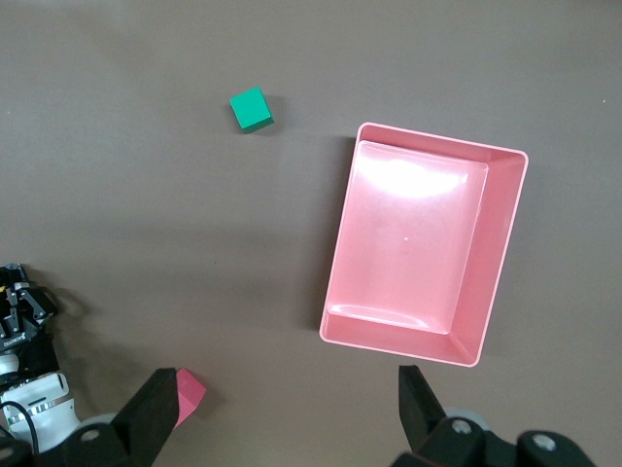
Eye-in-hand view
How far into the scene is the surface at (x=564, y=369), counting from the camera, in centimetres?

About 66 centimetres

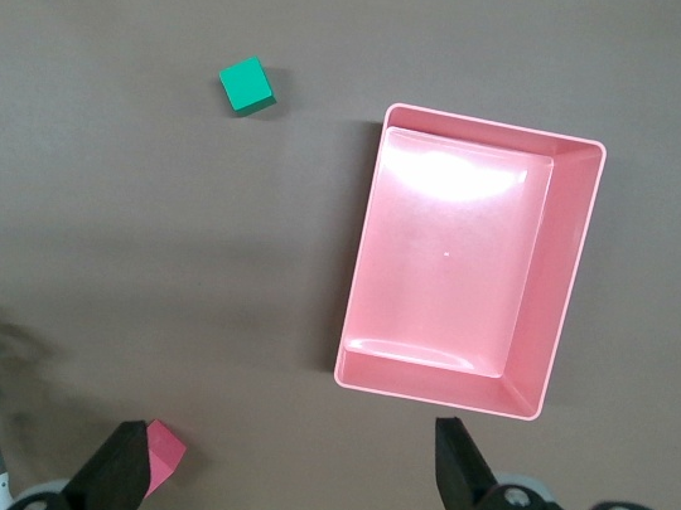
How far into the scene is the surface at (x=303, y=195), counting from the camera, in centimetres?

About 63 centimetres

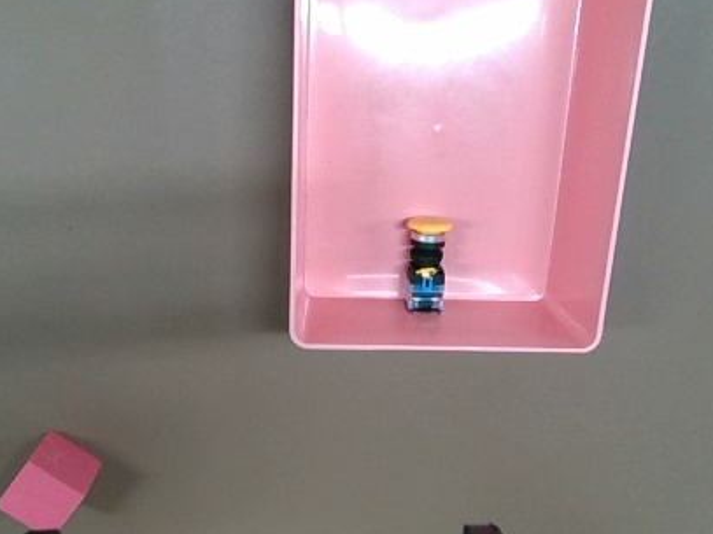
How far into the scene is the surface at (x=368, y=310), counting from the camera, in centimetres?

About 59 centimetres

